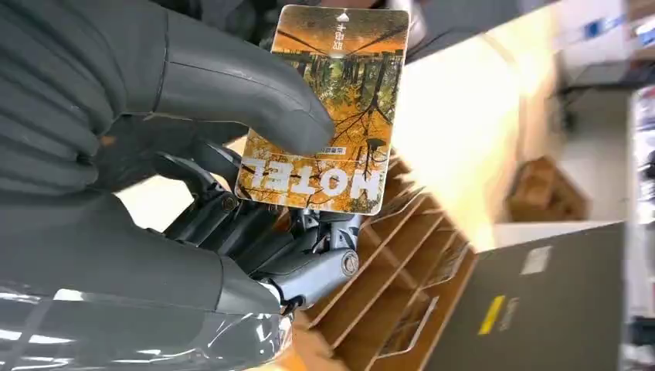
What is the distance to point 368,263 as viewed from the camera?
0.309 metres

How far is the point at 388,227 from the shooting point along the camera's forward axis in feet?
1.079

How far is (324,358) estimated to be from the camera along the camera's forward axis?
0.244 m

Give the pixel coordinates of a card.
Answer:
(358,116)

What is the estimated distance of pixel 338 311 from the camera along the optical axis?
0.274 metres

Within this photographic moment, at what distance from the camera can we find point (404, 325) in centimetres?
27.4
